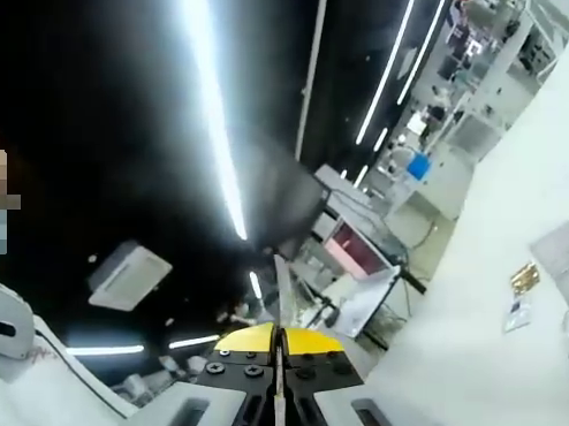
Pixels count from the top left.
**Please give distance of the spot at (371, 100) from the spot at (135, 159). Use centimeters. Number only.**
455.3

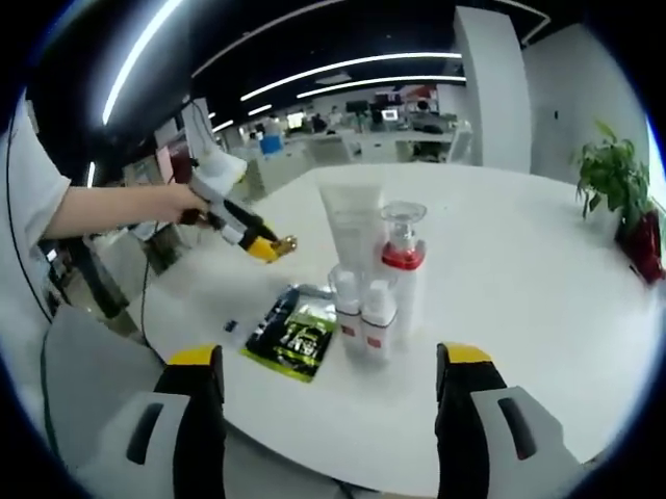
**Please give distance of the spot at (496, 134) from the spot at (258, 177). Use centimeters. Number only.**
334.9

